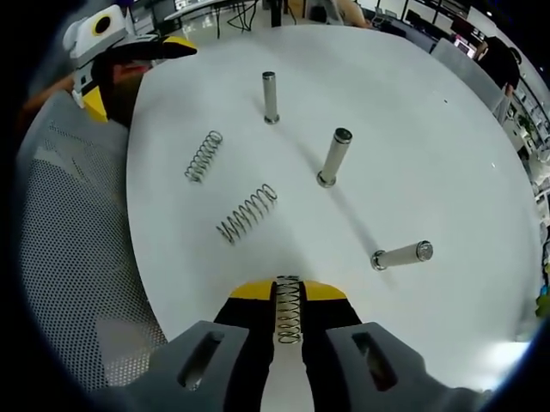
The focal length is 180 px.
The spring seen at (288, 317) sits eleven centimetres from the camera.
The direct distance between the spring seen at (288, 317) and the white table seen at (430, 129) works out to thirty centimetres.
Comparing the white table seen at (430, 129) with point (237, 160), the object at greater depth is the white table seen at (430, 129).
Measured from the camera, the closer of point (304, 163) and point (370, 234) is point (370, 234).
